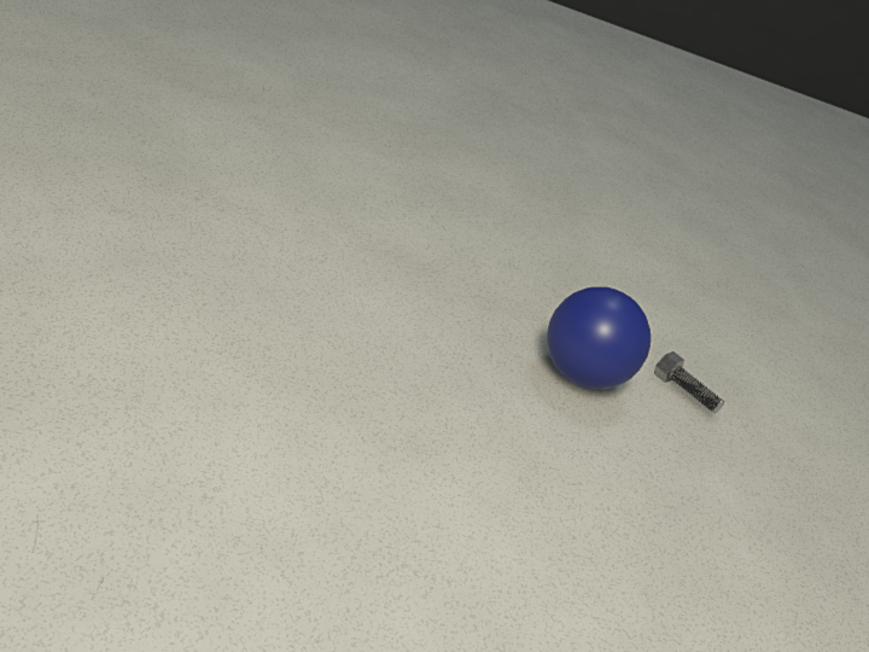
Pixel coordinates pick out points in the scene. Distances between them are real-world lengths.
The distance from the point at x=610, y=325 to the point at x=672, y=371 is 69 millimeters.
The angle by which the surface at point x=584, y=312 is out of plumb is 42 deg.
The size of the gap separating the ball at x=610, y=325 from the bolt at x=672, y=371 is 25 millimeters.
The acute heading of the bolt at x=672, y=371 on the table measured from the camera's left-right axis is 47 deg.
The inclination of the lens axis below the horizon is 31 deg.
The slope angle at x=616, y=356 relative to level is 75 deg.
